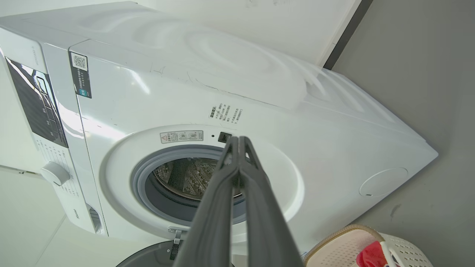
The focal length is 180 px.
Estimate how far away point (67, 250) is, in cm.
92.0
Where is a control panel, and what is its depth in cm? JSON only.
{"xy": [37, 104], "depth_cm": 29.2}
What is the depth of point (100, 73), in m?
0.255
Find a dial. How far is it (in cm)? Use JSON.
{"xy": [54, 173], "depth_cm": 37.2}
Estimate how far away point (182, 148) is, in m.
0.372
